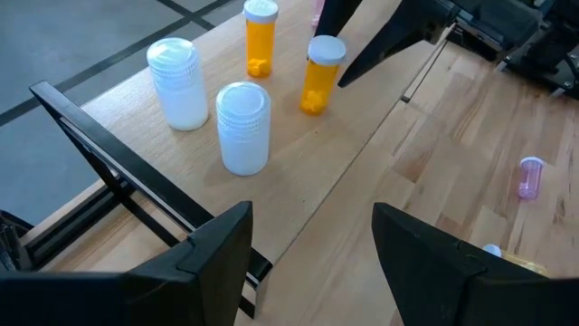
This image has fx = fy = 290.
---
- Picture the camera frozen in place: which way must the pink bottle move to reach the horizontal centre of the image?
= left
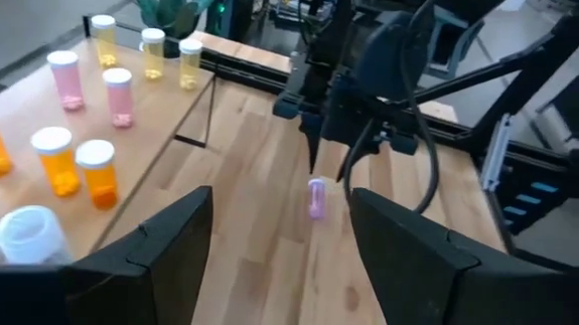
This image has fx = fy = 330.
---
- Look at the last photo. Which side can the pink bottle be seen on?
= left
